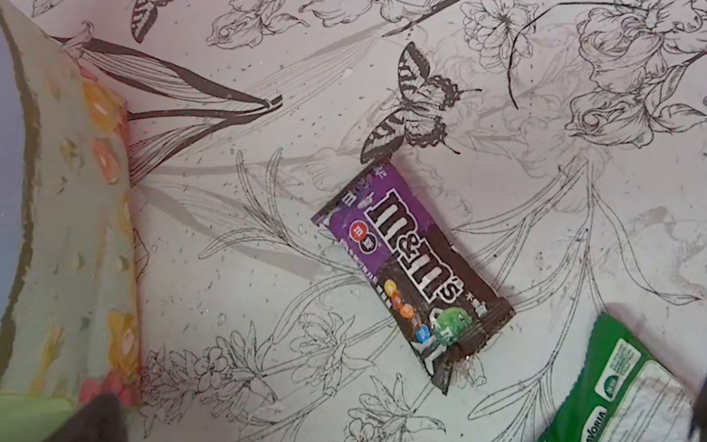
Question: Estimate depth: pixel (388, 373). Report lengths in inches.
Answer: 13.9

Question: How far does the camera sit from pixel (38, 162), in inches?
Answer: 11.9

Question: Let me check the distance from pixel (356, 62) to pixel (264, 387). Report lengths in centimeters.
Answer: 20.8

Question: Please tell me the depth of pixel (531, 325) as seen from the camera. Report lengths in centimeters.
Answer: 33.8

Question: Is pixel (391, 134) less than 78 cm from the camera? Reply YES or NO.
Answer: YES

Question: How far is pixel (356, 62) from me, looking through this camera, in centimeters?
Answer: 41.5

